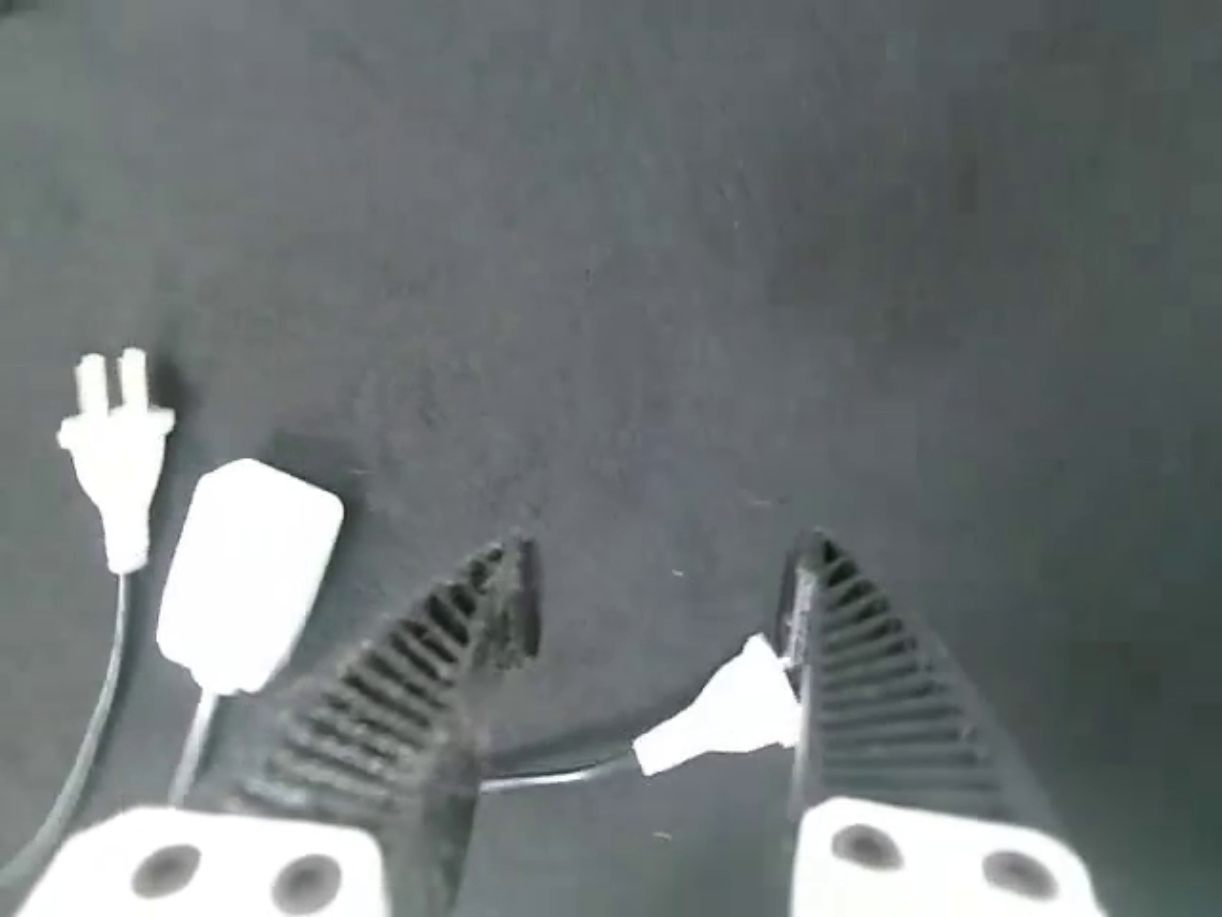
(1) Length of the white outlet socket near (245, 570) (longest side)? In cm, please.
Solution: Approximately 5.7 centimeters.
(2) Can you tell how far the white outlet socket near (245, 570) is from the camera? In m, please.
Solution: Approximately 0.199 meters.
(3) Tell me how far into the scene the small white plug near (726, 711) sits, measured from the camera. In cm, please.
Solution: The camera is 21.4 centimeters from the small white plug near (726, 711).
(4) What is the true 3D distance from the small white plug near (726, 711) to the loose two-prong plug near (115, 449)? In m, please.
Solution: Roughly 0.159 meters in a straight line.
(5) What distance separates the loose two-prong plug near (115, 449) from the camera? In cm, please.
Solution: 20.4 centimeters, roughly.
